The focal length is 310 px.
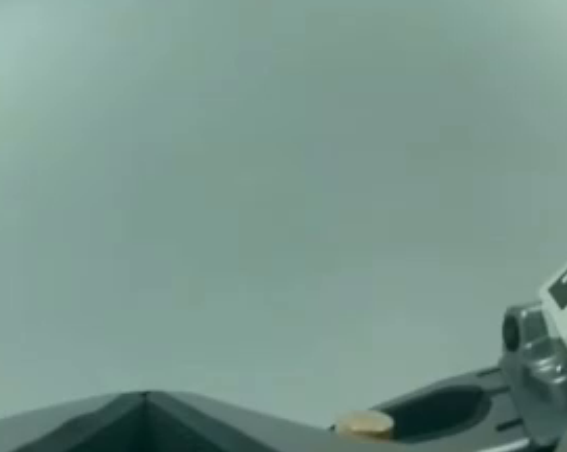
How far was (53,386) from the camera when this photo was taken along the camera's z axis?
30.7 cm

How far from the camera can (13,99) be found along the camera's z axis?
390mm

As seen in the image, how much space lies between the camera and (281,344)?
37.2cm

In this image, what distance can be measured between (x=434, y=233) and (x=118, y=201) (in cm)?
41.7

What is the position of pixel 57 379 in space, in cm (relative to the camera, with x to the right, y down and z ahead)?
(-27.7, 20.9, 31.0)

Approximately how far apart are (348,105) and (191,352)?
391mm

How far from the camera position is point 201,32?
1.522ft

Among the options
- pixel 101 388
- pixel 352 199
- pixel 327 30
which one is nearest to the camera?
pixel 101 388

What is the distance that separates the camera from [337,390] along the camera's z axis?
0.37 meters

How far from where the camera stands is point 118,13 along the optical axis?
45.9cm

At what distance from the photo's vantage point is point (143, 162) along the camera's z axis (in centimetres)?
39.7

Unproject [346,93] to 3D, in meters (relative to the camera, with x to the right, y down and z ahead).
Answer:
(0.097, -0.187, 0.467)

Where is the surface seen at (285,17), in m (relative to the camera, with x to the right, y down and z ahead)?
(0.027, -0.336, 0.491)

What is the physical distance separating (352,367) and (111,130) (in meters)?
0.45

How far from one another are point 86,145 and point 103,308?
9.60 inches

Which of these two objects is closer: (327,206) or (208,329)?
(208,329)

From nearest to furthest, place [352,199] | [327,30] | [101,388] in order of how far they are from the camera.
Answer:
1. [101,388]
2. [352,199]
3. [327,30]

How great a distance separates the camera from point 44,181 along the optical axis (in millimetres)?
367

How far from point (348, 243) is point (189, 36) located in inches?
15.46

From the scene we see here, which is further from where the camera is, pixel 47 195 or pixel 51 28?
pixel 51 28

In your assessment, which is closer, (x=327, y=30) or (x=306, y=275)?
(x=306, y=275)

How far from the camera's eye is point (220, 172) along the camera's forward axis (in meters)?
0.41

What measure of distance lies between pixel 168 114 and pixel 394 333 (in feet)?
1.35
